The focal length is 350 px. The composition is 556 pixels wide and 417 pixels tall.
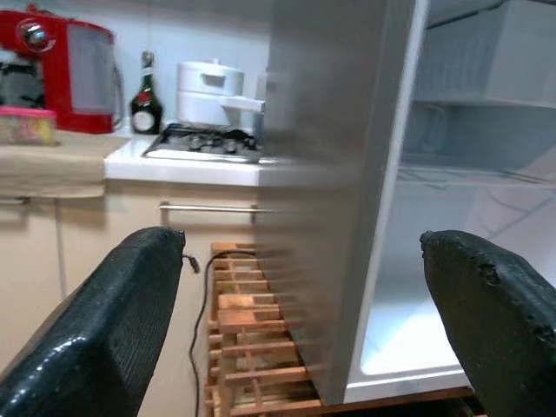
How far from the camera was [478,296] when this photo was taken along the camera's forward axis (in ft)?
0.24

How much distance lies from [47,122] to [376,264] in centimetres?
66.5

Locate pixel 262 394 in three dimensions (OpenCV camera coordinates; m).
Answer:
(-0.017, 0.213, 0.387)

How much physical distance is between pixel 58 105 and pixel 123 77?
27.2cm

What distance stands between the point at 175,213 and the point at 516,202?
1.964 feet

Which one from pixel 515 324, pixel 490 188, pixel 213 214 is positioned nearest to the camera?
pixel 515 324

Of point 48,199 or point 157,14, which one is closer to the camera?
point 48,199

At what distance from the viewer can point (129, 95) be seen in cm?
112.4

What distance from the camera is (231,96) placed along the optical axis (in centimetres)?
94.3

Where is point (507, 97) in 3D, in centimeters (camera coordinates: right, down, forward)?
(27.2, -12.5, 41.4)

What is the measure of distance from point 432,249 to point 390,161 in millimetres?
207

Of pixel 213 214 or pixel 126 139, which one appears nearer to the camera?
pixel 213 214

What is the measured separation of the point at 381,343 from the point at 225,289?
0.27 m

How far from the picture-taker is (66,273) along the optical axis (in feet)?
2.27

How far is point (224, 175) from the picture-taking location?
0.69m

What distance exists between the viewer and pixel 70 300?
6.3 centimetres

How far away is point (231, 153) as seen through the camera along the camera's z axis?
0.77 metres

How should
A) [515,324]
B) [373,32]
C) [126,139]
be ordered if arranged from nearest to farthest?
[515,324] → [373,32] → [126,139]

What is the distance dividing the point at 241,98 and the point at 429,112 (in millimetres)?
466

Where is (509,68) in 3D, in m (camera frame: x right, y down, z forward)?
(0.263, -0.154, 0.398)

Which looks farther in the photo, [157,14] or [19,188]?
[157,14]

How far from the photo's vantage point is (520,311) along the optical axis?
0.06m

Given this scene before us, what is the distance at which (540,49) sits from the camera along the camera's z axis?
0.40m
